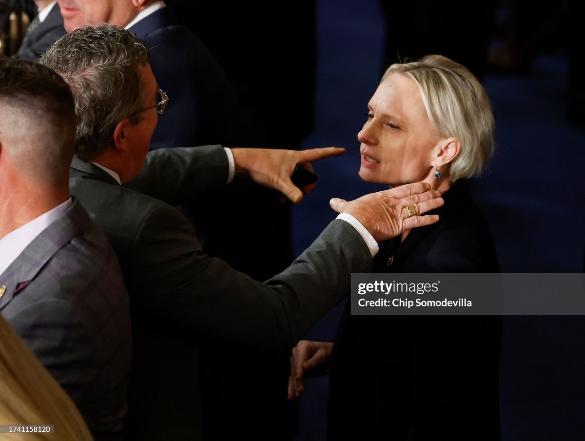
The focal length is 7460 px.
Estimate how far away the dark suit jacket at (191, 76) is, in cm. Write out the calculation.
Edge pixels: (157, 3), (186, 147)
Real size ≈ 24.5 cm
Apparent size = √((186 - 157)² + (147 - 3)²) = 147 px
Depth = focal length · real size / apparent size = 7460 · 24.5 / 147 = 1243.3 cm
